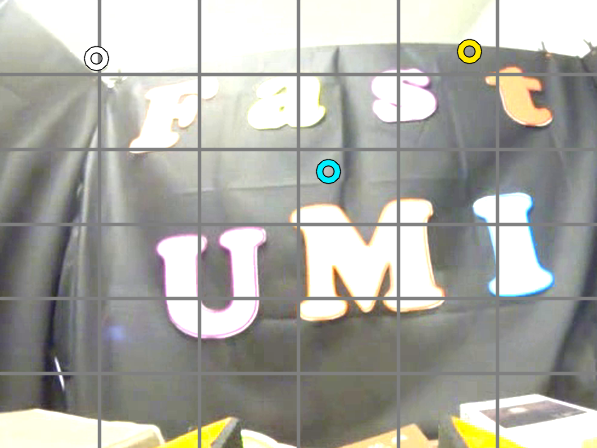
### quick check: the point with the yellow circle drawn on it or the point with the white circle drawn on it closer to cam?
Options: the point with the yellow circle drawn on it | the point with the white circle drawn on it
the point with the yellow circle drawn on it

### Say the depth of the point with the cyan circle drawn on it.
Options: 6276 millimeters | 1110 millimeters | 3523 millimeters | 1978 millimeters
1110 millimeters

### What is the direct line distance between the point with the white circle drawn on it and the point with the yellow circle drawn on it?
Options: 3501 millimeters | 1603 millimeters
1603 millimeters

